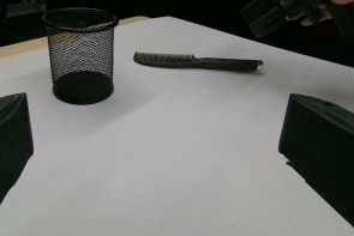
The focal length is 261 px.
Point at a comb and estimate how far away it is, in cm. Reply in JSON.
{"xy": [196, 62], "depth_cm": 44.0}
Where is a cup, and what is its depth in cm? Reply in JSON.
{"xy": [81, 54], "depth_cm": 29.5}
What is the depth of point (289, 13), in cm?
31.7
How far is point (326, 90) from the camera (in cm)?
41.5
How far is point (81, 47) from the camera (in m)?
0.290
